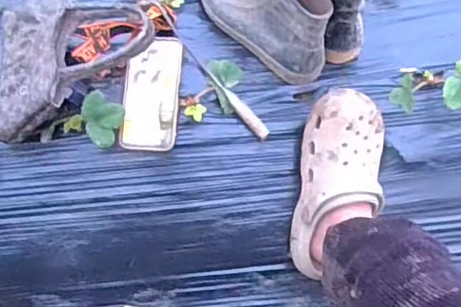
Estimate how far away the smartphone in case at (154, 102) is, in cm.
78.4
